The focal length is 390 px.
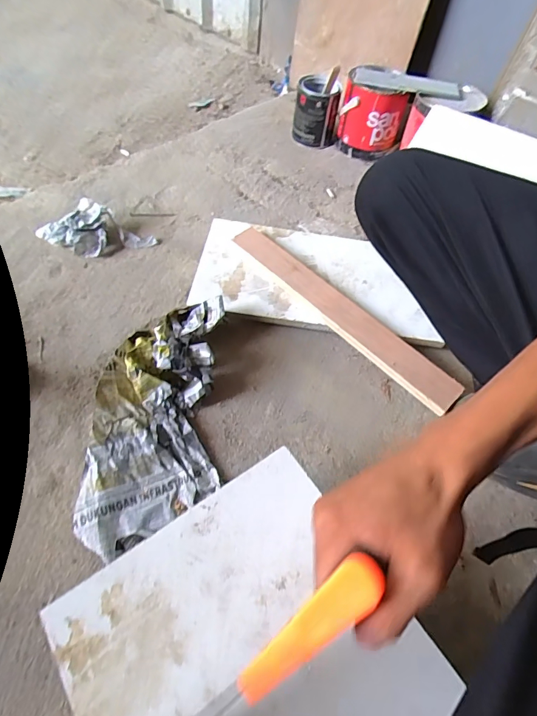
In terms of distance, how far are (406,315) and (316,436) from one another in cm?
26.3

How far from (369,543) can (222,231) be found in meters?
0.629

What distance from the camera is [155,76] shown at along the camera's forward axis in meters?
1.185

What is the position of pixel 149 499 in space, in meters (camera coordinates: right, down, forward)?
(-0.148, 0.176, 0.479)

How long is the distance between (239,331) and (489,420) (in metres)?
0.453

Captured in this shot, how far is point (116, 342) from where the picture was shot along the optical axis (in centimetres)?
61.3

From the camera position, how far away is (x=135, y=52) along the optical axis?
1268mm

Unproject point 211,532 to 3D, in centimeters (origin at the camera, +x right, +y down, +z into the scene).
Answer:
(-5.6, 17.2, 38.1)

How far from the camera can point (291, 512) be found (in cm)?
40.1

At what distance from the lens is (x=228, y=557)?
37.1cm

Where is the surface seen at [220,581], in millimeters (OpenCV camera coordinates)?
(-44, 208, 359)

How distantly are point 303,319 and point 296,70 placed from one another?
0.964 meters

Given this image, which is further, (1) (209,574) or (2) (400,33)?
(2) (400,33)

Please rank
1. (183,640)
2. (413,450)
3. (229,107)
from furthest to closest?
(229,107) > (183,640) > (413,450)

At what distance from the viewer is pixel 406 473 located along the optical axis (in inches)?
8.88

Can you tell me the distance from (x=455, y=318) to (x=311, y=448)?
9.93 inches

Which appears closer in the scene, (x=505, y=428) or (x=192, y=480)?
(x=505, y=428)

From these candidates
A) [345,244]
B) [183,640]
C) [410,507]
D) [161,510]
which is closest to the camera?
[410,507]

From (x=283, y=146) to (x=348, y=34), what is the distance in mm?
385

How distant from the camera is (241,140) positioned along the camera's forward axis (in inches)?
38.46

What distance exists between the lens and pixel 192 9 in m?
1.433

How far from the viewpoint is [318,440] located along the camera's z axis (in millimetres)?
548

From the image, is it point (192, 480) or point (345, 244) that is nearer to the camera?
point (192, 480)
